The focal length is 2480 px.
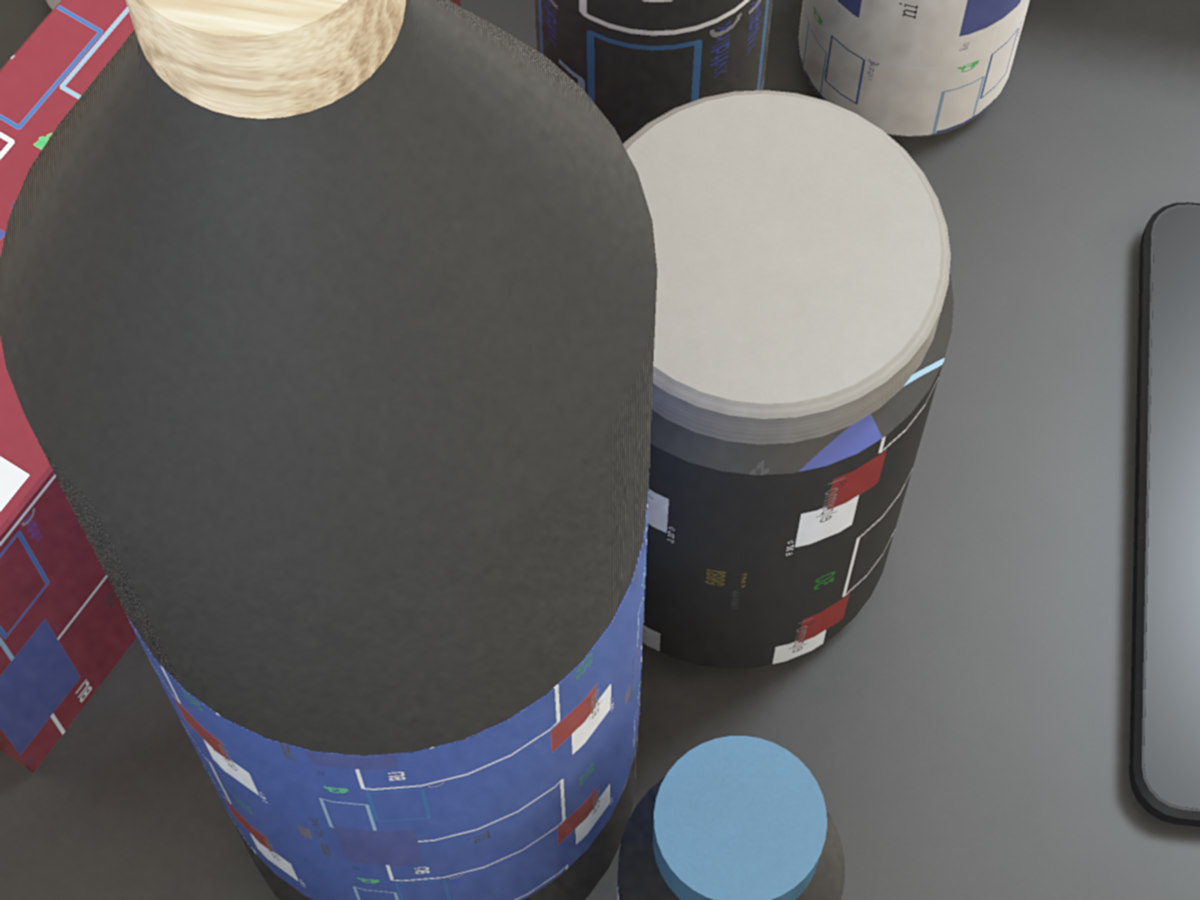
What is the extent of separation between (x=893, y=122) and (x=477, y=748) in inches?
10.14

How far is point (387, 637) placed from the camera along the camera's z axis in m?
0.336

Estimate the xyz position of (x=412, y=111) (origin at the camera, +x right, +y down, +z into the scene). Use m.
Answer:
(-0.021, -0.038, 0.281)

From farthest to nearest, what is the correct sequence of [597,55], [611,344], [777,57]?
[777,57]
[597,55]
[611,344]

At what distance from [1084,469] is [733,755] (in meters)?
0.171

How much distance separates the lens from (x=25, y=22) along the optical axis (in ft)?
2.039

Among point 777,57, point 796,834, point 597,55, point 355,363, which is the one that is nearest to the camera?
point 355,363

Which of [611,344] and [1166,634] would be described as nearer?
[611,344]

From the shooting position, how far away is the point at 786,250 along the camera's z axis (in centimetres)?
44.3

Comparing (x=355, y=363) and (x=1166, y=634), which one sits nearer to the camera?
(x=355, y=363)

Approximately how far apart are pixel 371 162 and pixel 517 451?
48 mm

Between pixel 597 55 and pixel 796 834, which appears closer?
pixel 796 834

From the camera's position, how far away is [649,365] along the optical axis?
338 millimetres

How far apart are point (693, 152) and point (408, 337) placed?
0.550ft

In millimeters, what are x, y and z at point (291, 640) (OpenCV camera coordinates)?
(-42, 26, 336)

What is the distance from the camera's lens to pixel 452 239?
0.291 m

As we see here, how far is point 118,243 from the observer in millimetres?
293

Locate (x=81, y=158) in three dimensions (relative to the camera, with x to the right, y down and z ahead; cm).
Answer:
(-6.3, -3.5, 29.9)

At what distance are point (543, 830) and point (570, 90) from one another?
0.171 m

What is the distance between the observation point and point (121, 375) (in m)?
0.302

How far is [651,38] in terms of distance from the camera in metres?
0.520

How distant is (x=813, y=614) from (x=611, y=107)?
12.1cm

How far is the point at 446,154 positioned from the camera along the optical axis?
0.941 ft
